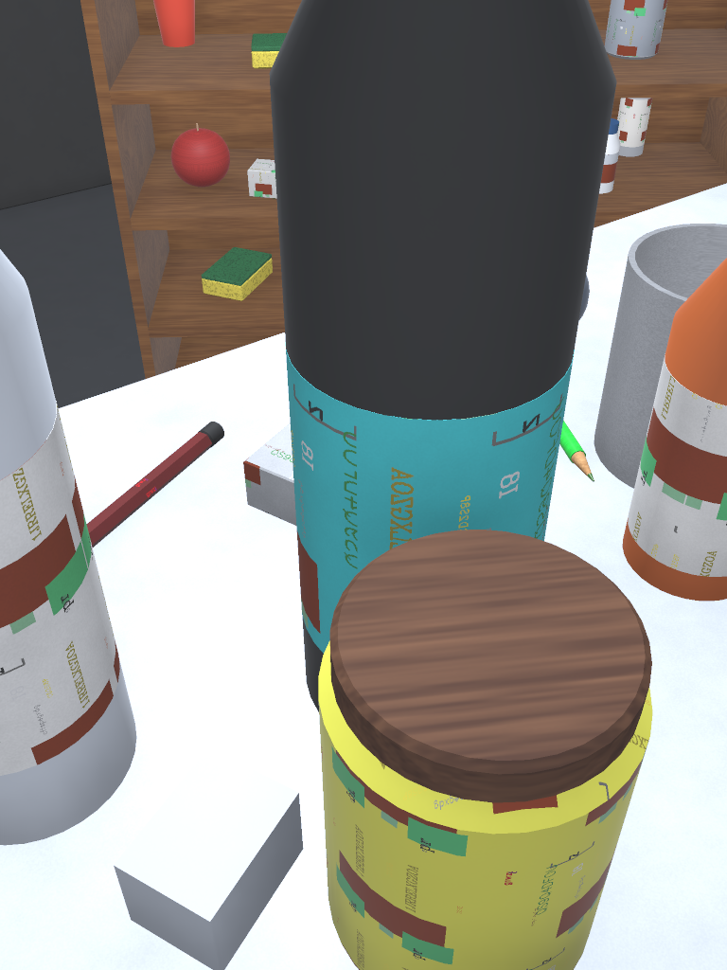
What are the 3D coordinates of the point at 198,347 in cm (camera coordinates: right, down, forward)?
(-29.4, -24.5, 170.8)

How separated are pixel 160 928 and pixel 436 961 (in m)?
0.09

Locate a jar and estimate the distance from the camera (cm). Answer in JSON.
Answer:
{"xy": [477, 751], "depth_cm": 21.1}

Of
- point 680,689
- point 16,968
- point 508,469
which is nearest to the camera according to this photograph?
point 508,469

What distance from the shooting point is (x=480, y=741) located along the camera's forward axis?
0.21m

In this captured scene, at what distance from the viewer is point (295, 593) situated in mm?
425

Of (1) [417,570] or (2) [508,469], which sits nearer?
(1) [417,570]

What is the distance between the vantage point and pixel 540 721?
0.711ft

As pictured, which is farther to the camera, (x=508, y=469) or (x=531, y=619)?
(x=508, y=469)

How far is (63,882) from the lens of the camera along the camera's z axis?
1.055 ft

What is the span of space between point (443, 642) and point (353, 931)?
0.11 metres

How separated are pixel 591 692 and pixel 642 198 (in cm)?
128.2

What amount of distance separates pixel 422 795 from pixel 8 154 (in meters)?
2.25

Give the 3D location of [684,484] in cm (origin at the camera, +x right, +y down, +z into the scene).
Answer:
(13.0, 0.0, 39.0)

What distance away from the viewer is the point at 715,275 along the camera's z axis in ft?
1.18

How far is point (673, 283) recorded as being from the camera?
490 mm

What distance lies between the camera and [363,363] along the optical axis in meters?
0.26

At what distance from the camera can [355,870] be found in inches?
10.15
